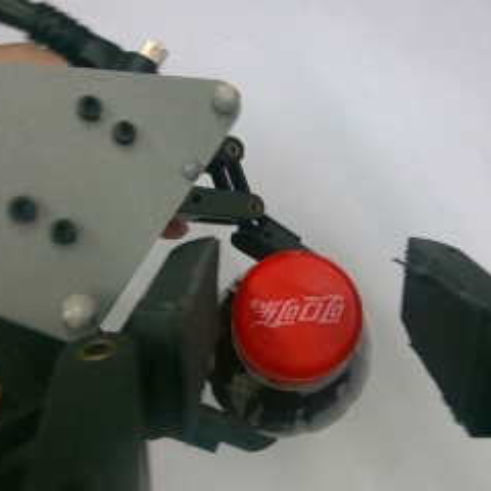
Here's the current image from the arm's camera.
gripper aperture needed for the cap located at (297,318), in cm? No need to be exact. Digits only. 3
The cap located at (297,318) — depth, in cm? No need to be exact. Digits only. 9
